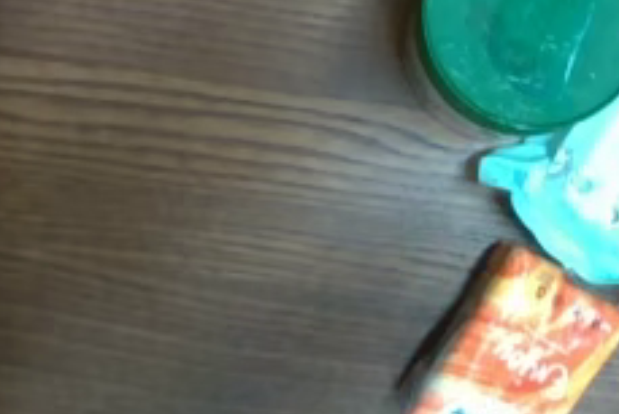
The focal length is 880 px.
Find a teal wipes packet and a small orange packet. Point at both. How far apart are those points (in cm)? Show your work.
Teal wipes packet: at (606, 182), depth ≈ 30.7 cm
Small orange packet: at (536, 334), depth ≈ 30.9 cm
Offset across the image ≈ 5.8 cm
Depth offset = 30.9 - 30.7 = 0.2 cm
Total distance = √(offset across the image² + depth offset²) = √(5.8² + 0.2²) = 5.8 cm
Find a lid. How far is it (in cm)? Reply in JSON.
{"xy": [536, 28], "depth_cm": 24.1}
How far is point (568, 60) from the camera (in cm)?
24.3
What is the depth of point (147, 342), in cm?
33.1
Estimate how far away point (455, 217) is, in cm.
33.3
